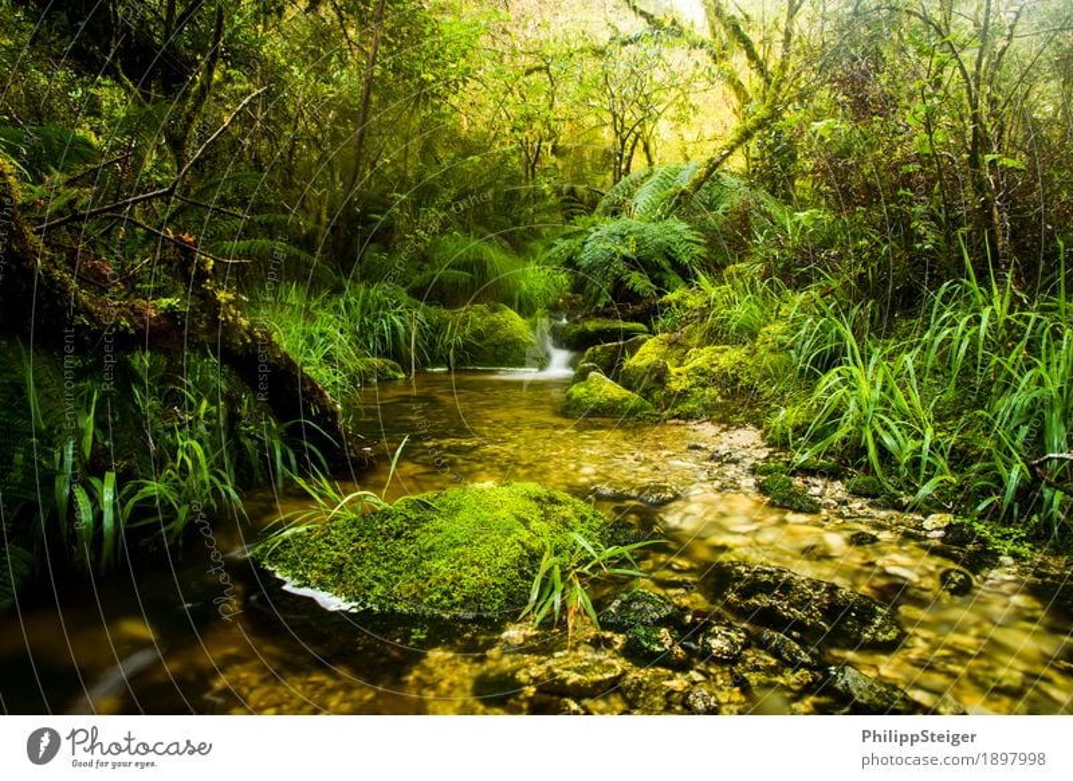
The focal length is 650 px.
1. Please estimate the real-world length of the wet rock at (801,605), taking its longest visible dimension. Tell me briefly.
361 mm or so.
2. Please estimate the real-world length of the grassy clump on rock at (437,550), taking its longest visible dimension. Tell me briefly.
672 mm or so.
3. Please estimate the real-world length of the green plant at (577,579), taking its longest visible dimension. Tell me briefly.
285 mm or so.
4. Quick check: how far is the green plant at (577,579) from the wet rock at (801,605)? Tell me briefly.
Roughly 393 mm in a straight line.
